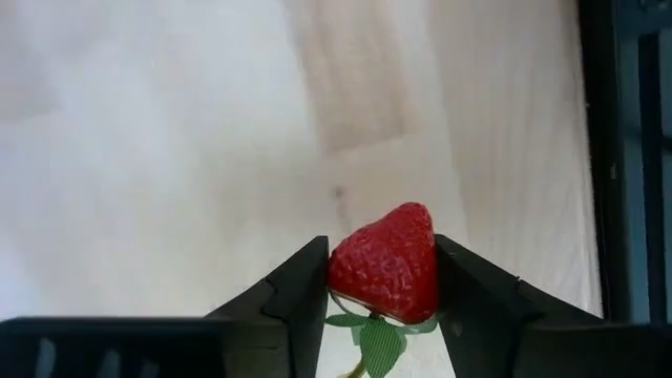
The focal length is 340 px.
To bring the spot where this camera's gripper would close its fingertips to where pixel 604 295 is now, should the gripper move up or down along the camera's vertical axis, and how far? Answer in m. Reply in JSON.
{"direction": "down", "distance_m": 0.021}

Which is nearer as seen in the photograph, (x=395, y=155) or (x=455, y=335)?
(x=455, y=335)

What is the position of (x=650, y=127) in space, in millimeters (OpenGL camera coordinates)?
(102, 21, -110)

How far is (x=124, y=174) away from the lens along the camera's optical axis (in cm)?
12.8

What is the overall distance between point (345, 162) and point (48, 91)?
110 mm

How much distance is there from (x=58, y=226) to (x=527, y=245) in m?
0.18

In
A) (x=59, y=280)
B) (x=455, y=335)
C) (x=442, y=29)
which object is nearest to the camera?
(x=455, y=335)

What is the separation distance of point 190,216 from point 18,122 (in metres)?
0.07

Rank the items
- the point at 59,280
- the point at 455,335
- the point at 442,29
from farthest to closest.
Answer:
the point at 59,280
the point at 442,29
the point at 455,335

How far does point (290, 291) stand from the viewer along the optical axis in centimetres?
6.8

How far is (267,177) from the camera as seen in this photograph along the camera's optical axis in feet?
0.42

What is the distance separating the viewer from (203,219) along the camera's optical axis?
0.13m

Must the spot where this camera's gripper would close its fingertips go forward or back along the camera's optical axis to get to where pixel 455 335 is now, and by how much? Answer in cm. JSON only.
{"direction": "back", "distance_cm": 3.6}

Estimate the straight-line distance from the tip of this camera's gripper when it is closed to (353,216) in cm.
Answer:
2.2

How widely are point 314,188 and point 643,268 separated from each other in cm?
12.2

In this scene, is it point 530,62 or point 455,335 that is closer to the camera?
point 455,335

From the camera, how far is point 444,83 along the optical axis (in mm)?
118

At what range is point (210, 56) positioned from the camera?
0.385 feet

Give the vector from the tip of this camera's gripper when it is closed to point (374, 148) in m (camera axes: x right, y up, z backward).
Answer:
(0.003, 0.035, -0.014)

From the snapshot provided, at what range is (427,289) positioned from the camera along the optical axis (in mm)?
83

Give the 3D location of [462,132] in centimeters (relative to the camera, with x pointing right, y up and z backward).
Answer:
(4.4, 2.1, -12.1)

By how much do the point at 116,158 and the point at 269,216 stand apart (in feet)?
0.20

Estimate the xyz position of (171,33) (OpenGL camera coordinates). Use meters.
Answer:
(-0.057, 0.055, -0.115)

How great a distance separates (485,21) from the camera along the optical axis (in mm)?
112

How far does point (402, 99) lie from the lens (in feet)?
0.39

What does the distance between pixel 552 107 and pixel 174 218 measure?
0.14 metres

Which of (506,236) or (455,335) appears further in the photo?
(506,236)
